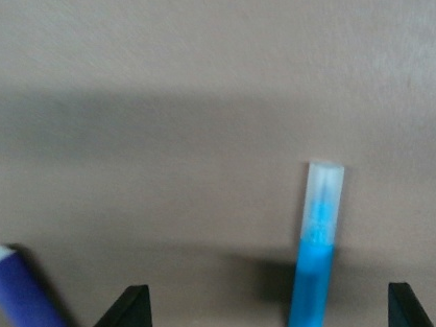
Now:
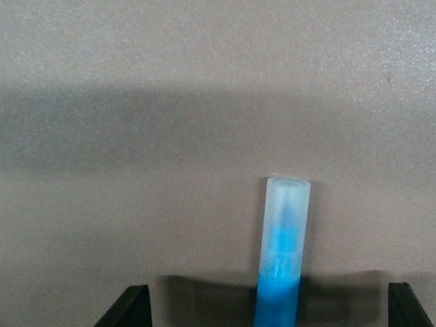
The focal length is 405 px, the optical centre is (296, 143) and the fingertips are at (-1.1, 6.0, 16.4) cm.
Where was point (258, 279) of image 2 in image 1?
[299, 247]
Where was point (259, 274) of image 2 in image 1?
[300, 242]
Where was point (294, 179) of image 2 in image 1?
[331, 163]
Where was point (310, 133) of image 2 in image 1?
[344, 126]
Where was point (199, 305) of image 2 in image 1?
[246, 272]
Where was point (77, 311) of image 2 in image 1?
[133, 273]
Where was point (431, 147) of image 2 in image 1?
out of view
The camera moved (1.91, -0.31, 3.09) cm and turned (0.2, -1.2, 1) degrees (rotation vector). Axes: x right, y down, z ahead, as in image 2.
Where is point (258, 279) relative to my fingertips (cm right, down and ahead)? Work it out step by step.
Same point in image 1: (299, 247)
Lens distortion: small
With the camera's turn undone = (299, 247) rotated by (-0.2, 1.2, -1) degrees = (309, 248)
Shift in x = 309 − 258 = 51 px
Pixels from centre = 309 − 296 = 13 px
Depth = (focal length × move right − pixels from centre × move ahead) ÷ shift = (405 × 1.91 − 13 × 3.09) ÷ 51 = (773.55 − 40.17) ÷ 51 = 733.38 ÷ 51 = 14.4 cm
Right of the camera = (x − centre x) × depth ÷ focal length = (258 − 296) × 14.4 ÷ 405 = -1.4 cm
Down from the camera = (y − centre y) × depth ÷ focal length = (279 − 143) × 14.4 ÷ 405 = 4.8 cm
From the fingertips = (right, down, depth) − fingertips = (-1.4, 4.8, 14.4) − (-1.1, 6.0, 16.4) = (-0.3, -1.2, -2.0) cm
Between the fingers? maybe
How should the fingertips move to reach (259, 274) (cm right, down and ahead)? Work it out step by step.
Same point in image 1: (300, 242)
Lens distortion: small
With the camera's turn undone = (300, 242) rotated by (-0.2, 1.2, -1) degrees = (310, 243)
Shift in x = 310 − 259 = 51 px
Pixels from centre = 310 − 296 = 14 px
Depth = (focal length × move right − pixels from centre × move ahead) ÷ shift = (405 × 1.91 − 14 × 3.09) ÷ 51 = (773.55 − 43.26) ÷ 51 = 730.29 ÷ 51 = 14.3 cm
Right of the camera = (x − centre x) × depth ÷ focal length = (259 − 296) × 14.3 ÷ 405 = -1.3 cm
Down from the camera = (y − centre y) × depth ÷ focal length = (274 − 143) × 14.3 ÷ 405 = 4.6 cm
From the fingertips = (right, down, depth) − fingertips = (-1.3, 4.6, 14.3) − (-1.1, 6.0, 16.4) = (-0.2, -1.4, -2.1) cm
Between the fingers? maybe
